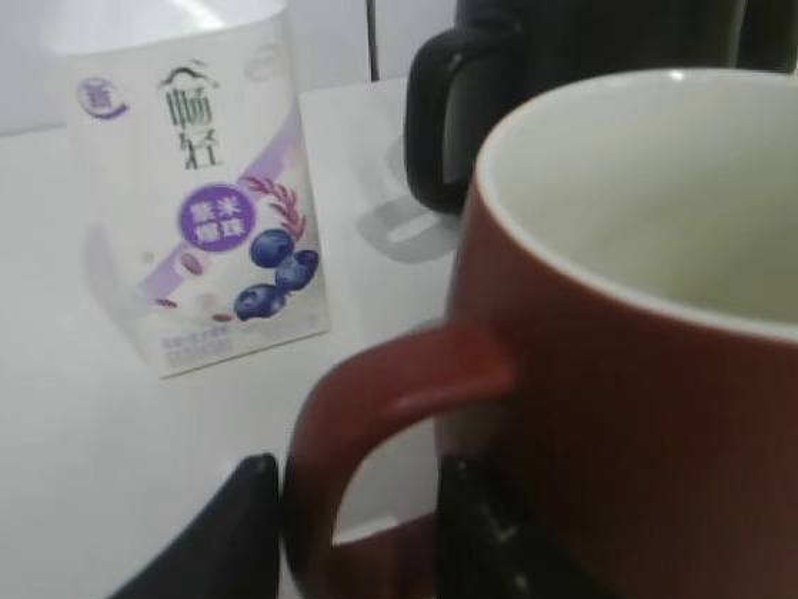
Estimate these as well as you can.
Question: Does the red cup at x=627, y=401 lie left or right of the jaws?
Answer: Right, as far as I can tell.

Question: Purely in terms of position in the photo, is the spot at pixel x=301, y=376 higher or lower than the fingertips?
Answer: The spot at pixel x=301, y=376 is higher in the photo.

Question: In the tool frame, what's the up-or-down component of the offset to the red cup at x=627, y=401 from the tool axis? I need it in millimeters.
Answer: 31 mm up in the tool frame.

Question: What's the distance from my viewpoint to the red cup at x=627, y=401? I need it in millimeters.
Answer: Looks like 91 mm.

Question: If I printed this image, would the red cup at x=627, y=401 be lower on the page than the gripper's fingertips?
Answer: No.

